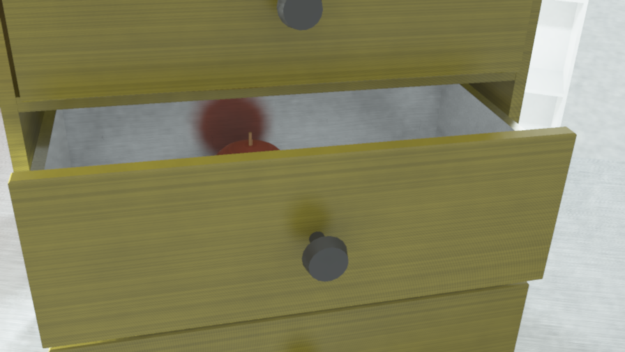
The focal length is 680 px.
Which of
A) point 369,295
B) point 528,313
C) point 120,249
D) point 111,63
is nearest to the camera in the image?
point 120,249

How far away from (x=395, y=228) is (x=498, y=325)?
0.145m

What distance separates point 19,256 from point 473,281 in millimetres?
493

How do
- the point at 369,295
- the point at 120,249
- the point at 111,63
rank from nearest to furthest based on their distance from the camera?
the point at 120,249 < the point at 111,63 < the point at 369,295

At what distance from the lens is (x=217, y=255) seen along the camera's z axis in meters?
0.404

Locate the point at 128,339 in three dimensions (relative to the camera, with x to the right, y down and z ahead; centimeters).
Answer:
(-11.8, 10.4, 43.4)

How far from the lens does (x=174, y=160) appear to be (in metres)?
0.378

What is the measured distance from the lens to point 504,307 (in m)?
0.504

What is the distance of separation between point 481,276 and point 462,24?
0.562 feet

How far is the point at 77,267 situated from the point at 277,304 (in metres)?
0.125

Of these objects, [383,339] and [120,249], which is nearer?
[120,249]

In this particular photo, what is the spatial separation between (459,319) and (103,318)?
0.826 ft

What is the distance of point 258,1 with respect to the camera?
0.416 meters

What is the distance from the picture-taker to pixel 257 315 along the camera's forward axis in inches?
17.04

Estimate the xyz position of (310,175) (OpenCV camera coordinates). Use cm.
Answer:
(-0.1, 0.0, 39.3)

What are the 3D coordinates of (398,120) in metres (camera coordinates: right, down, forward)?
(0.076, -0.049, 0.597)

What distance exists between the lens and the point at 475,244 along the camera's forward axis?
1.474 feet

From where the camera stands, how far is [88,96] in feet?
1.371

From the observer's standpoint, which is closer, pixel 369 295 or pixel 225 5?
pixel 225 5

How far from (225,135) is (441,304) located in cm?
22.2

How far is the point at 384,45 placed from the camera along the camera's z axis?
450 mm

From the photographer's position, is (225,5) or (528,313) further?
(528,313)

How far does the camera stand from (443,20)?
452 mm
